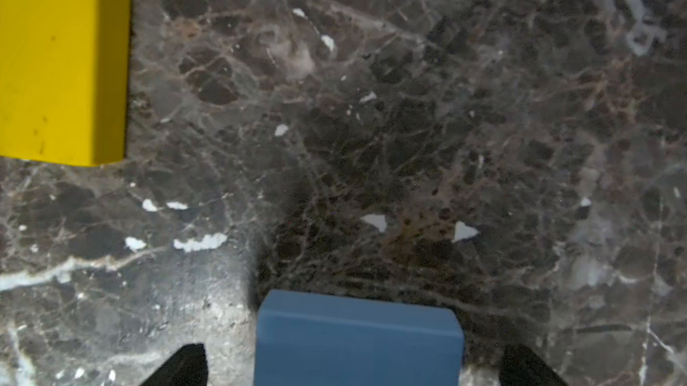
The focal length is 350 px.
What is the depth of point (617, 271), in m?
0.110
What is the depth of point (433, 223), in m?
0.111
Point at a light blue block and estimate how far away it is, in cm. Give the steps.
Pixel: (354, 358)
Endpoints: (256, 347), (459, 370)
Apparent size = sqrt((459 - 256)**2 + (370 - 347)**2) = 204 px
Actual size ~ 5.8 cm
Depth = focal length * actual size / apparent size = 350 * 5.8 / 204 = 10.0 cm
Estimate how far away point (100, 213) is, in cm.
11.5
